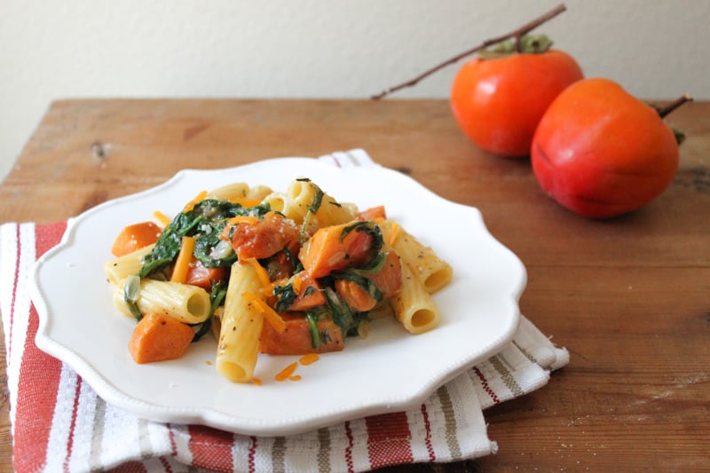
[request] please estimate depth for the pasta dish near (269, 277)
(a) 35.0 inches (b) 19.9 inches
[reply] (b)
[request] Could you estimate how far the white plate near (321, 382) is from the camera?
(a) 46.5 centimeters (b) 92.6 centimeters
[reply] (a)
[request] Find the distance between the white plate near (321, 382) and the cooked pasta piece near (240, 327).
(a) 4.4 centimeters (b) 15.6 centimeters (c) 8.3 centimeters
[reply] (a)
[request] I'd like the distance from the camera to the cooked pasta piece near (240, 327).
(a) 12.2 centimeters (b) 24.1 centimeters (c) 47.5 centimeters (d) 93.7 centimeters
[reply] (c)
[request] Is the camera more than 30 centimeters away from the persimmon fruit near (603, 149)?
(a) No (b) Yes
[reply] (b)
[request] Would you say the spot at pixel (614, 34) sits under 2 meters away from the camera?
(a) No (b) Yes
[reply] (b)
